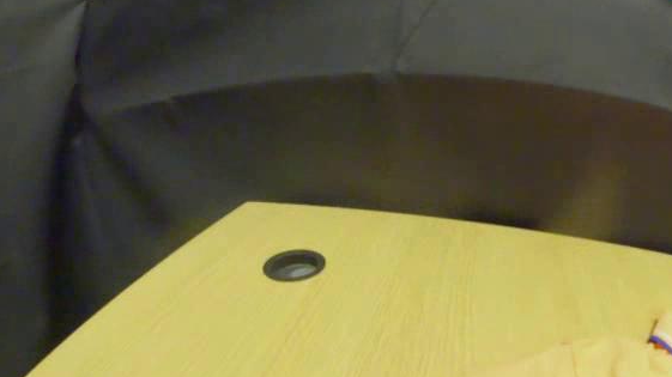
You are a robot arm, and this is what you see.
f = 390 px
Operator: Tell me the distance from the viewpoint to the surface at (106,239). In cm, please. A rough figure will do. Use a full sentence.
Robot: In camera coordinates, the surface at (106,239) has a depth of 72 centimetres.
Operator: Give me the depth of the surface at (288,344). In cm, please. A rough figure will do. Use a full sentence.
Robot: The surface at (288,344) has a depth from the camera of 23 centimetres.
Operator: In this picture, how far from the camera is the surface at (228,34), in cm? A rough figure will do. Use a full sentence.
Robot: Along the camera's viewing axis, the surface at (228,34) is 48 centimetres out.
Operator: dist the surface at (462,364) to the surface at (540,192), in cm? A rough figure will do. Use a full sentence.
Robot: The surface at (462,364) and the surface at (540,192) are 28 centimetres apart.
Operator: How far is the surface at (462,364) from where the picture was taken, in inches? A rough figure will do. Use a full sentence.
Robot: The estimated depth of the surface at (462,364) from the camera is 8 inches.
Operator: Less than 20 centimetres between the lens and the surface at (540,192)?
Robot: No.
